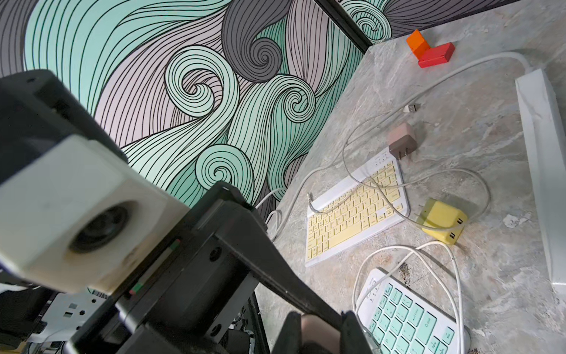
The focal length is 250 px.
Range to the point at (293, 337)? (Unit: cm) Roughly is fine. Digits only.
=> 8
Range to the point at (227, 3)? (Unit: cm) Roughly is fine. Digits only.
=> 66
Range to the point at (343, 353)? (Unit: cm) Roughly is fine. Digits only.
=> 7
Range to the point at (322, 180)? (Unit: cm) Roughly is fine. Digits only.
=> 59
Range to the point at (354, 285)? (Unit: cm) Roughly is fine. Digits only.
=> 37
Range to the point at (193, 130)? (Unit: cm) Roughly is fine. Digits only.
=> 71
